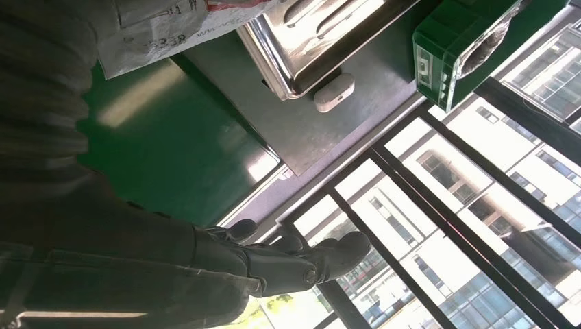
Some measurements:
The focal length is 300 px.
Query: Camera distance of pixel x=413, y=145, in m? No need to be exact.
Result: 2.43 m
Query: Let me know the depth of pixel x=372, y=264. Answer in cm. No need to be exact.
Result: 226 cm
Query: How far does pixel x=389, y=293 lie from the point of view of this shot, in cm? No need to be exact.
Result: 217 cm
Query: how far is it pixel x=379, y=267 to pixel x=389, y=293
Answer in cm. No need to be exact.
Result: 19 cm
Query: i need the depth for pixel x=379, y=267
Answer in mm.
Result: 2244 mm
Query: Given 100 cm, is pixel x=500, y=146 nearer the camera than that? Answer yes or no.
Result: no
